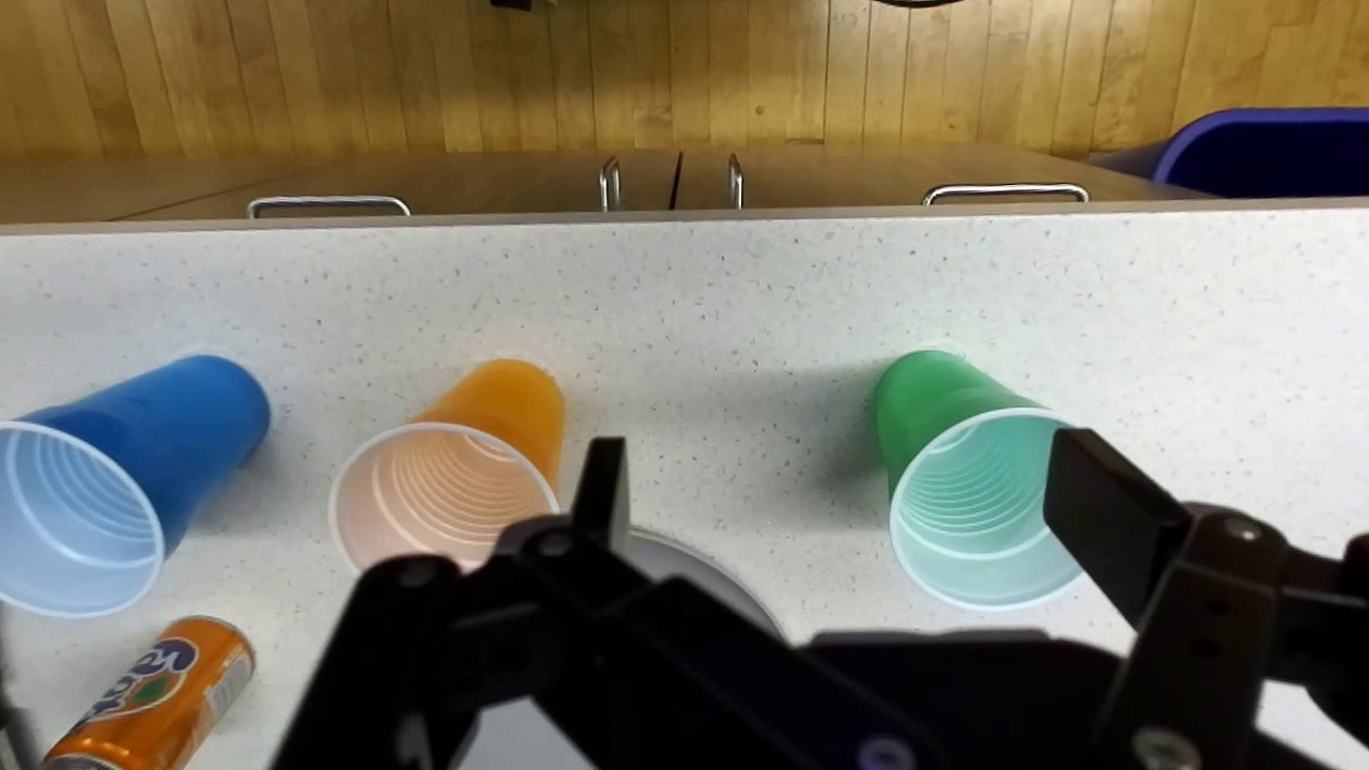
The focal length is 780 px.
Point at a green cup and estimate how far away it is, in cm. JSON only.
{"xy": [967, 418], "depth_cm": 29.5}
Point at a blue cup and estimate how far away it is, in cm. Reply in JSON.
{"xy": [116, 458], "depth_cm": 30.2}
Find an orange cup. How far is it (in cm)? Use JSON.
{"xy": [449, 477], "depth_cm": 39.1}
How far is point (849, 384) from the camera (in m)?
0.414
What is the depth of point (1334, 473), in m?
0.431
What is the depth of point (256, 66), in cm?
117.0
